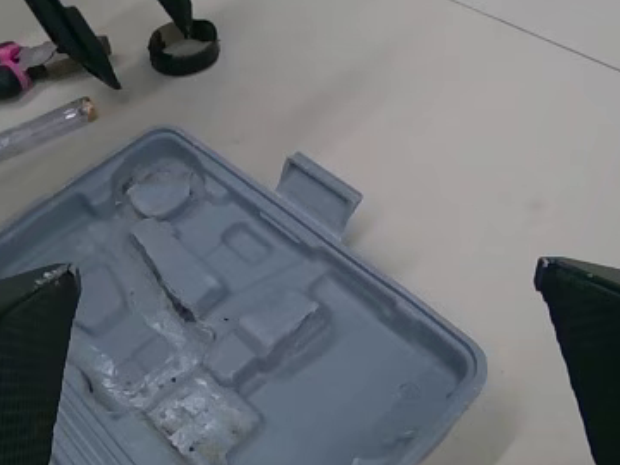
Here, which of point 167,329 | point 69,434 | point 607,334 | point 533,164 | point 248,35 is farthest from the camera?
point 248,35

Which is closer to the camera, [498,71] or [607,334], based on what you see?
[607,334]

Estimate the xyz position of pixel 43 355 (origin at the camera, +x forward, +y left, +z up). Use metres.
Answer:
(0.084, 0.034, -0.016)

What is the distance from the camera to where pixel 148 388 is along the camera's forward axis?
0.260m

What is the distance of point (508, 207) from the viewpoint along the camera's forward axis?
12.46 inches

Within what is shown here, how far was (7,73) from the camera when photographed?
15.02 inches

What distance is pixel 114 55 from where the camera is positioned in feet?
1.347

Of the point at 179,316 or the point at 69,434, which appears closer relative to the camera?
the point at 69,434

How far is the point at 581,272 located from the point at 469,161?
0.824 ft

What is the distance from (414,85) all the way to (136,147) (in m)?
0.154

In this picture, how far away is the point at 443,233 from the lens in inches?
12.16

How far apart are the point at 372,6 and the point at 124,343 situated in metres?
0.268

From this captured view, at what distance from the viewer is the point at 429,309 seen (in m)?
0.264

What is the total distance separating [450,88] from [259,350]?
0.189 m

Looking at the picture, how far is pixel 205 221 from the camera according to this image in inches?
12.21

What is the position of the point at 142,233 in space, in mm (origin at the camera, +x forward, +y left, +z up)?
(304, 77, 0)

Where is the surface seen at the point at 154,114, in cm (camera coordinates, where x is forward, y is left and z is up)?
(37.4, 8.8, 6.7)

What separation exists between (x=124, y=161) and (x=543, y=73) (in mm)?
228

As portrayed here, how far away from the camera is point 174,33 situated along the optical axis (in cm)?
39.9

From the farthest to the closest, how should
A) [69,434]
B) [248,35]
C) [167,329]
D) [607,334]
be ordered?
[248,35]
[167,329]
[69,434]
[607,334]

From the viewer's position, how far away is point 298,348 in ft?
0.881

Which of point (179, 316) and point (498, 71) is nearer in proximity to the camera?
point (179, 316)

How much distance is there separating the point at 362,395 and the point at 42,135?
0.230 meters
